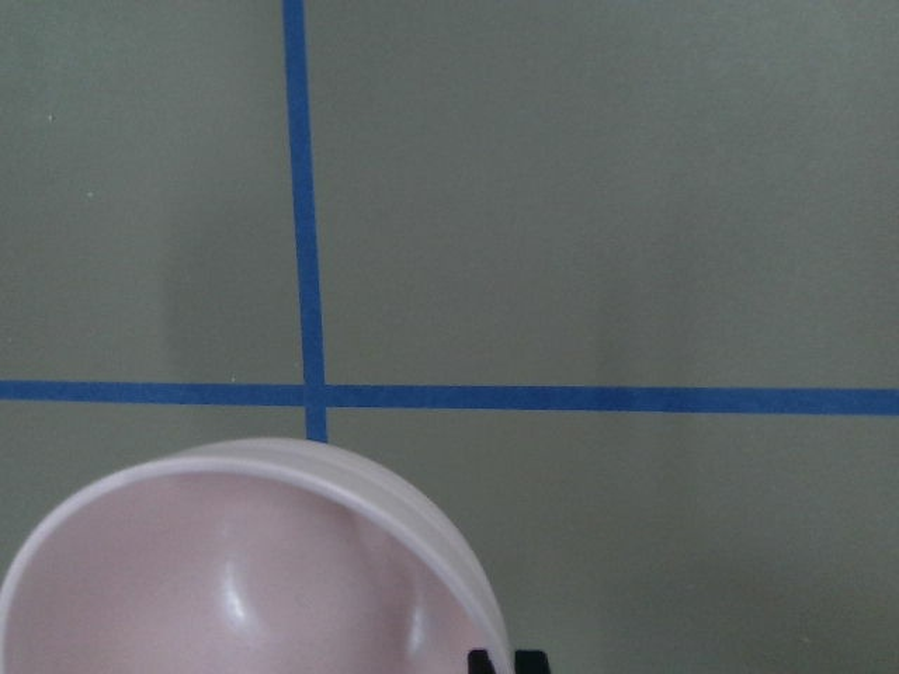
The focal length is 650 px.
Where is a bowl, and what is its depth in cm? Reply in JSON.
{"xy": [225, 591], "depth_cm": 19.7}
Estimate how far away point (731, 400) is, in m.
0.250
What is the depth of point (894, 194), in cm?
23.4
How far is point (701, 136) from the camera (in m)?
0.247
